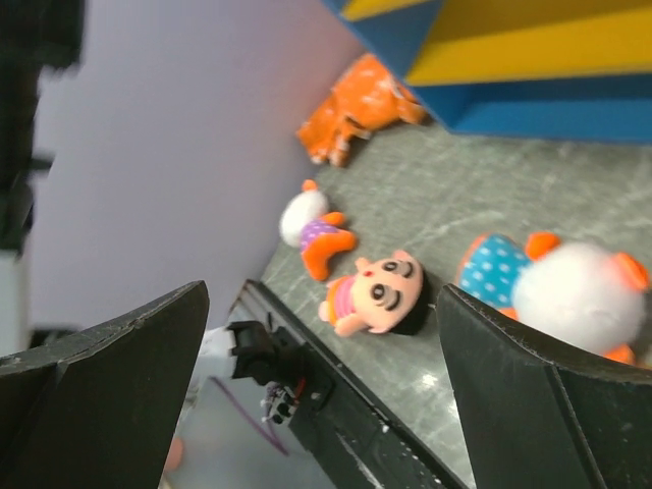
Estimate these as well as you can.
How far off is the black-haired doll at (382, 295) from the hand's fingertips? approximately 15.1 inches
